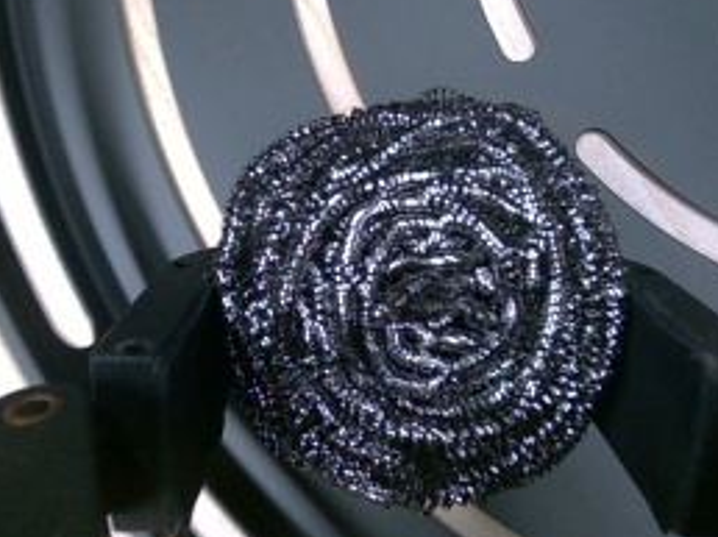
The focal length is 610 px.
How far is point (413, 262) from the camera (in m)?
0.067
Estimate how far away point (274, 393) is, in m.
0.070
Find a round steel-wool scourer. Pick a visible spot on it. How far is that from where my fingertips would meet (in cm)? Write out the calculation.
Where the fingertips would meet: pixel (391, 279), depth ≈ 11.2 cm
Round steel-wool scourer: pixel (421, 265), depth ≈ 6.7 cm
Ahead = object depth − fingertip depth = 6.7 − 11.2 = -4.5 cm
Right of the fingertips ≈ 0.0 cm
Down from the fingertips ≈ -0.4 cm
Total distance = √(ahead² + right² + down²) = √((-4.5)² + 0.0² + (-0.4)²) = 4.5 cm
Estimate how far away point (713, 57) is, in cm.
13.0
